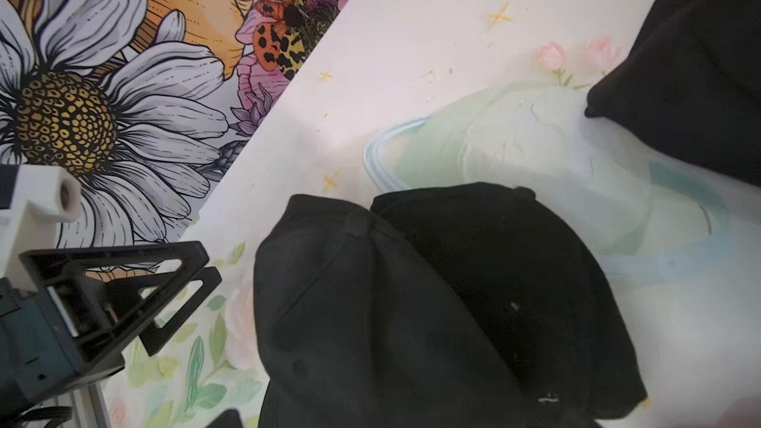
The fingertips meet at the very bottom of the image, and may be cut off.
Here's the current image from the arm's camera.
Q1. With 2 centimeters more along my pointing direction, would I still be short of the black cap seen at [415, 400]?
A1. yep

Q2. How far must the arm move sideways so the gripper is aligned with the black cap seen at [415, 400]?
A2. 0.6 centimeters to the right

